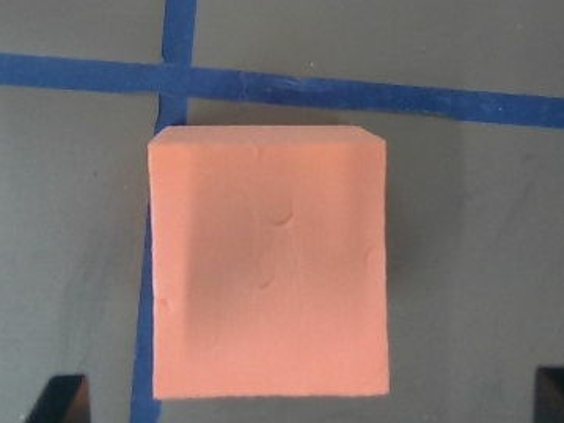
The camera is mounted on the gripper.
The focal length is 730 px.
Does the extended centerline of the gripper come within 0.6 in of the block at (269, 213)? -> Nope.
